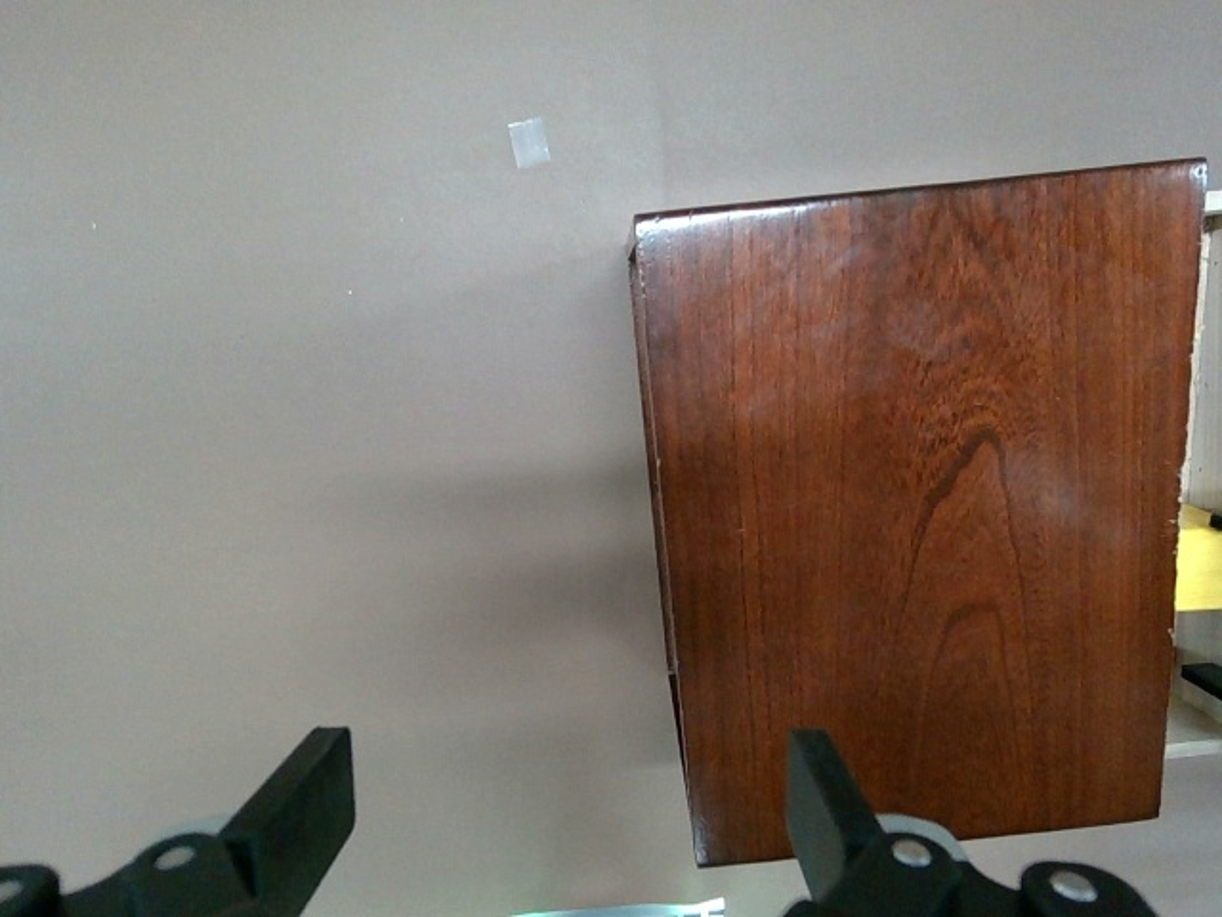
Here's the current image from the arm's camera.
Question: will need to grip the box, how wide is it
(in millimetres)
Answer: 256 mm

Question: What depth would a depth sensor at the camera report for the box? (in millimetres)
Answer: 357 mm

